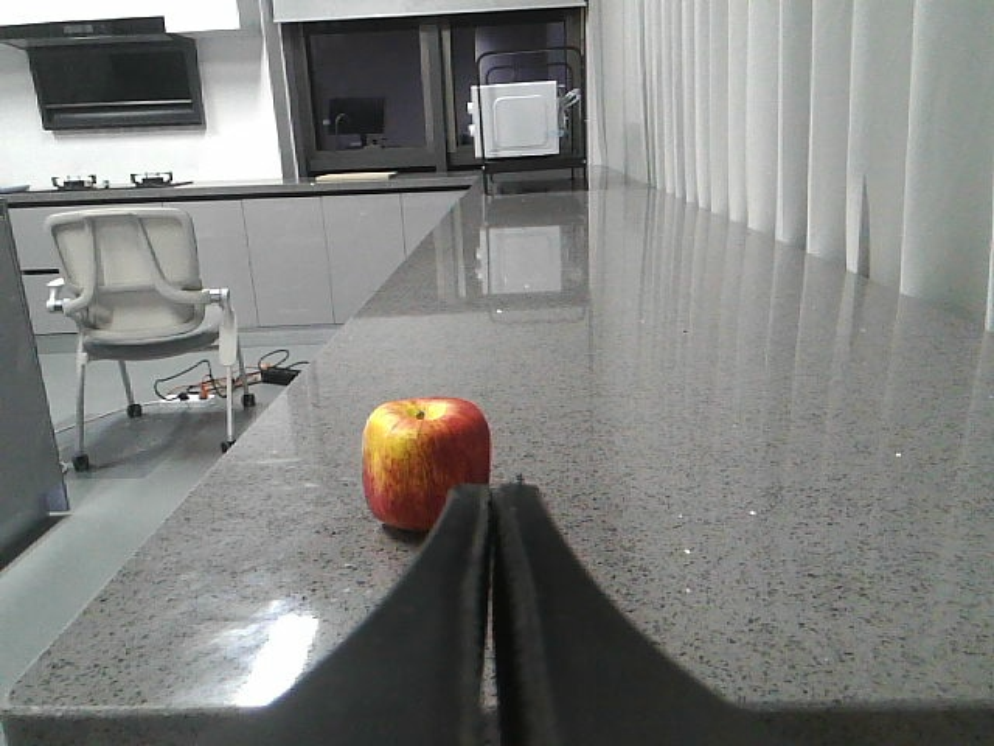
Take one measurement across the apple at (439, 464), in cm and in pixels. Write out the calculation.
Real span ≈ 6.8 cm
Opposite edges: (362, 464), (490, 464)
Span in pixels = 490 − 362 = 128 px
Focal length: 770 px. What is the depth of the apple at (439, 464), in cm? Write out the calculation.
Distance from the camera = focal length × real span ÷ span in pixels = 770 × 6.8 ÷ 128 = 40.9 cm
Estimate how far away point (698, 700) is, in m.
0.071
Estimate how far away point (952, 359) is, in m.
0.643
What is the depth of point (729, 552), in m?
0.375
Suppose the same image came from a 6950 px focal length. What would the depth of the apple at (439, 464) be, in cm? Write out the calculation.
Distance from the camera = focal length × real span ÷ span in pixels = 6950 × 6.8 ÷ 128 = 369.2 cm
